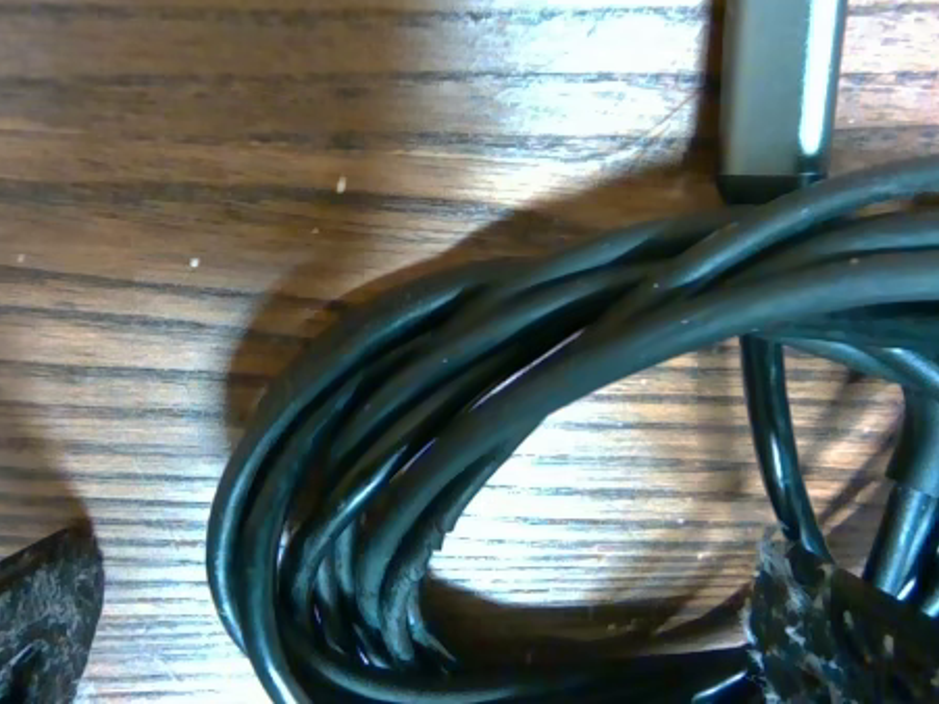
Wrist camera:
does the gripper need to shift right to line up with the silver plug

Yes

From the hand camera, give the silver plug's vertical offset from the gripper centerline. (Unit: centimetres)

That's 6.6cm up, gripper frame.

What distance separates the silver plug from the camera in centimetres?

I'd estimate 7.0cm.

